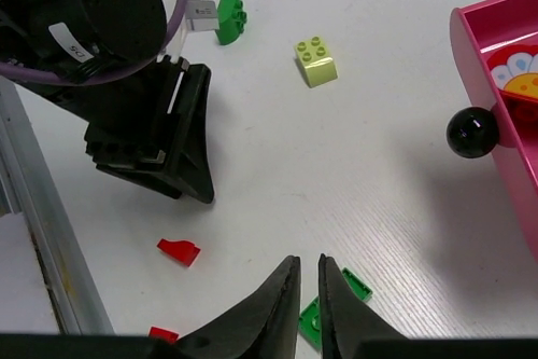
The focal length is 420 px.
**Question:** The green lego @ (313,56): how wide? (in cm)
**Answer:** 3.3

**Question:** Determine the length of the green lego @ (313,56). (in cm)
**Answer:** 5.0

